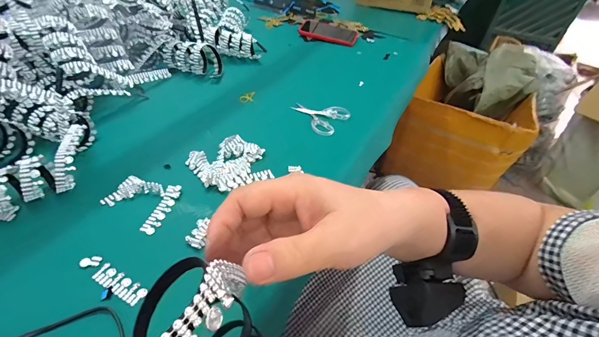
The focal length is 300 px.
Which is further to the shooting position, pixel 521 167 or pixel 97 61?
pixel 521 167

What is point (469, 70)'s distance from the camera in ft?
4.75

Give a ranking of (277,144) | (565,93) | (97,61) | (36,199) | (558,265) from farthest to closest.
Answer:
1. (565,93)
2. (277,144)
3. (97,61)
4. (36,199)
5. (558,265)

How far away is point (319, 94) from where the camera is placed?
0.69 m

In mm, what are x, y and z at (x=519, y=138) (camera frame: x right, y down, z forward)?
(848, -115, 1152)

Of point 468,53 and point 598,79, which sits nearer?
point 598,79

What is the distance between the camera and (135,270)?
1.111 feet

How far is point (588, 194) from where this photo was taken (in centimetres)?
129.8

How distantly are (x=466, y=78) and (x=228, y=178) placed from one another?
4.665 feet

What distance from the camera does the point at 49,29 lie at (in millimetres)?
503

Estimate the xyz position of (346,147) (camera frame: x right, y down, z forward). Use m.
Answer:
(0.104, -0.046, 0.664)

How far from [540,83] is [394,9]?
77.0cm

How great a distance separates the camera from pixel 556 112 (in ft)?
4.48

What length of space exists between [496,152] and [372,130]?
2.623ft

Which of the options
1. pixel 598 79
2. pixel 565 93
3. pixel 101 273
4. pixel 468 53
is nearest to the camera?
pixel 101 273

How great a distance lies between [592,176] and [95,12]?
1.77m

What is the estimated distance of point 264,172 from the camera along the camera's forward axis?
0.47m

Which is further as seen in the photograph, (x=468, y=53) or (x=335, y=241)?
(x=468, y=53)

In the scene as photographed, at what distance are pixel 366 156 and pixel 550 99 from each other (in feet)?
4.06

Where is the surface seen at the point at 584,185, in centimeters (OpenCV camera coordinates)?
(122.9, 7.5, 128.9)

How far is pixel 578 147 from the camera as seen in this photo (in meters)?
1.22

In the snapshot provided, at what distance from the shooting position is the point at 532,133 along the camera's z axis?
3.565ft
